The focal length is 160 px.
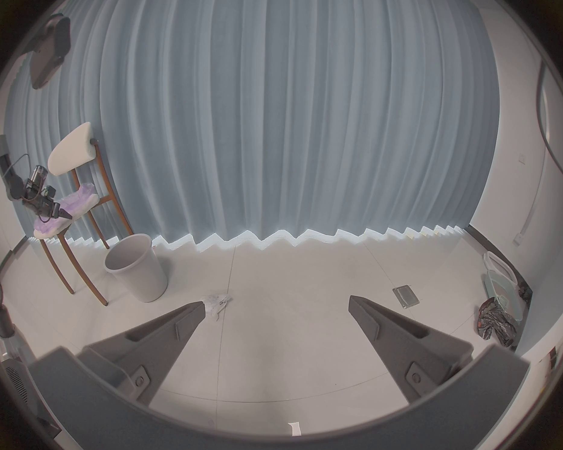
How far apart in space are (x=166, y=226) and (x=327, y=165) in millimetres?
946

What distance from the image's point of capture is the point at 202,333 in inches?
18.26

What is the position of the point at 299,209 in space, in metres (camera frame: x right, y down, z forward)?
(0.094, -0.084, 0.822)

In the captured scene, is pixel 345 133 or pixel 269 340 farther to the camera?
pixel 345 133

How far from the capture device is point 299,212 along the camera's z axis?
831mm

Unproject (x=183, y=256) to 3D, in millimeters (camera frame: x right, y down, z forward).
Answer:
(-552, 177, 792)

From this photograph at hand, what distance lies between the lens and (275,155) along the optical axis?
694mm

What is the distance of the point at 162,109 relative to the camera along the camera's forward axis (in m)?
0.532

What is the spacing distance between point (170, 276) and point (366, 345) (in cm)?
91.5

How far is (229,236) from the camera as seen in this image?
2.830 ft

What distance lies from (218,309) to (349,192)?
2.753ft

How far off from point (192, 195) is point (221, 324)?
607 mm

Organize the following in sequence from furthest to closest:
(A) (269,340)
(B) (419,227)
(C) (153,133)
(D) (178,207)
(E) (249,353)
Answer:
(B) (419,227) → (D) (178,207) → (C) (153,133) → (A) (269,340) → (E) (249,353)

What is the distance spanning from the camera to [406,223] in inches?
37.55

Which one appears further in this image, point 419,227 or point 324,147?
point 419,227

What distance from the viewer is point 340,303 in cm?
59.6

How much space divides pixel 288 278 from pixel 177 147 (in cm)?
77.9

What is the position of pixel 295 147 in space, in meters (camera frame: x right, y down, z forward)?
(0.065, -0.360, 0.688)

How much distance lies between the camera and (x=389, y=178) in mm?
786

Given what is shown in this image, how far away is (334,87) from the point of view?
53.7 centimetres

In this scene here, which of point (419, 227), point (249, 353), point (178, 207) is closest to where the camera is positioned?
point (249, 353)

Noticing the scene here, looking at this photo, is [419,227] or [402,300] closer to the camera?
[402,300]

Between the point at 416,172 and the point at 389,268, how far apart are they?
2.000ft
